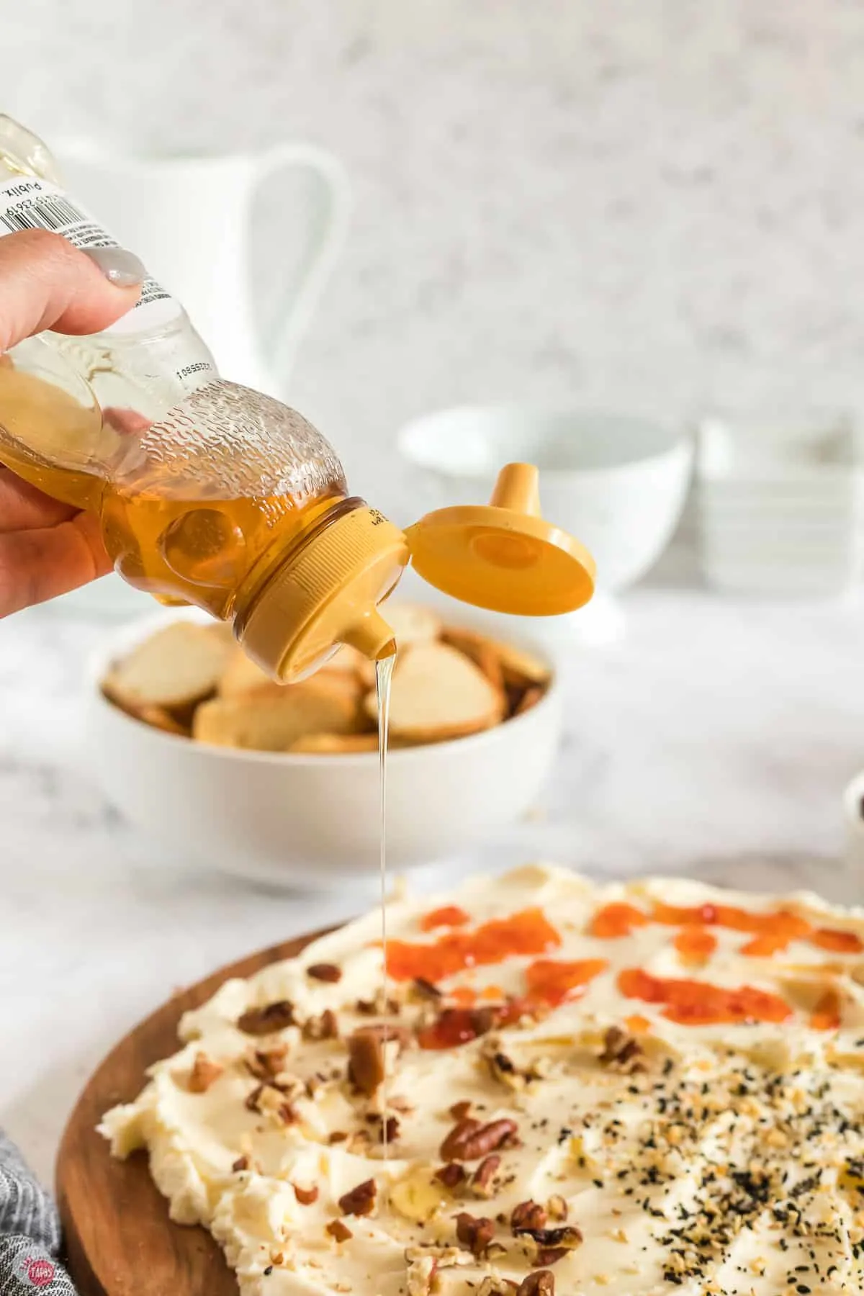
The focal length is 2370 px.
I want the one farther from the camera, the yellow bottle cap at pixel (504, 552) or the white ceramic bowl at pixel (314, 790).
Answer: The white ceramic bowl.
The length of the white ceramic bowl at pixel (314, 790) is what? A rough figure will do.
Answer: 5 in.
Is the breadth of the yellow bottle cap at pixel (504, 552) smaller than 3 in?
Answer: Yes.
